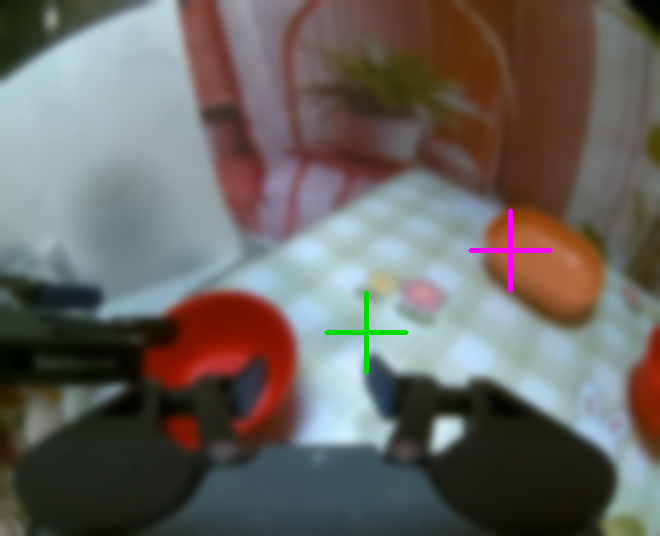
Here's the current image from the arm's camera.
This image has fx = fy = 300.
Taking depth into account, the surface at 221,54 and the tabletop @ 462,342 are 73 centimeters apart.
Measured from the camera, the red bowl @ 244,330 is 25 centimeters away.
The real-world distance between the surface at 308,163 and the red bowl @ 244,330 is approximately 52 centimeters.
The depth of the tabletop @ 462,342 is 24 centimeters.
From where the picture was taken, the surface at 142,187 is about 84 centimeters away.
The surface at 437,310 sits 26 centimeters from the camera.
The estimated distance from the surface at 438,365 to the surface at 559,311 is 14 centimeters.
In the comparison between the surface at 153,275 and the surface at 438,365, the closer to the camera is the surface at 438,365.
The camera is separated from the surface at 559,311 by 23 centimeters.
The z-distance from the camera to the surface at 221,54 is 53 centimeters.
